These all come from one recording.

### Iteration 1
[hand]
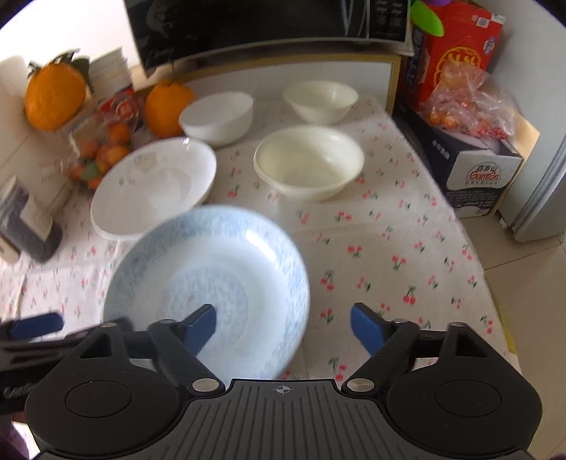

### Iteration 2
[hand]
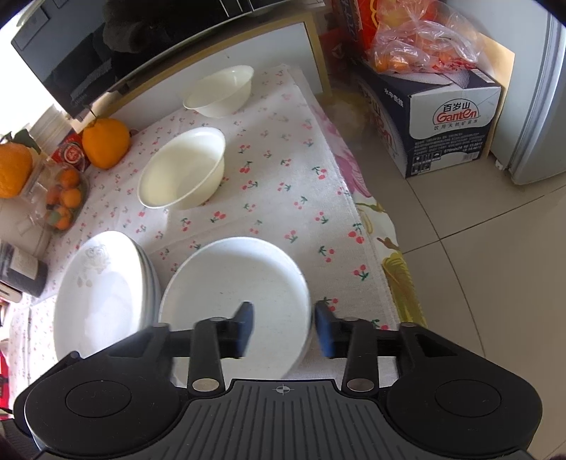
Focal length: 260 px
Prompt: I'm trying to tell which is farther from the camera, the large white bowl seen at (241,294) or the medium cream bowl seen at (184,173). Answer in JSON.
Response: {"value": "medium cream bowl"}

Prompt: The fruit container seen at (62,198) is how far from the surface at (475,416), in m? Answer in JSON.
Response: {"value_m": 0.549}

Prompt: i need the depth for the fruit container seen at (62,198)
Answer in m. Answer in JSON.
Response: {"value_m": 0.344}

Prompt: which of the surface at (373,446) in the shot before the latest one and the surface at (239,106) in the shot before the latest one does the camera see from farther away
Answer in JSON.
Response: {"value": "surface at (239,106) in the shot before the latest one"}

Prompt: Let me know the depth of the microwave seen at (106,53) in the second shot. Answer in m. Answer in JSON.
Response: {"value_m": 0.263}

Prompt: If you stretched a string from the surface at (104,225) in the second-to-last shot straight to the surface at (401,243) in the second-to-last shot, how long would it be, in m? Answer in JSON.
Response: {"value_m": 0.331}

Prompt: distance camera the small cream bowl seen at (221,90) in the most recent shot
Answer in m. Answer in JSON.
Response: {"value_m": 0.361}

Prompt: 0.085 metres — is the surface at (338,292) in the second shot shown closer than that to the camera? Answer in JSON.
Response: {"value": false}

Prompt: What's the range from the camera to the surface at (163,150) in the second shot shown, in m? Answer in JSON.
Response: {"value_m": 0.286}

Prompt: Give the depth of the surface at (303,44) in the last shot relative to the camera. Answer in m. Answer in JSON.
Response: {"value_m": 0.373}

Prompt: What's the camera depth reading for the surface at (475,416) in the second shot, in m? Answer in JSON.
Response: {"value_m": 0.038}

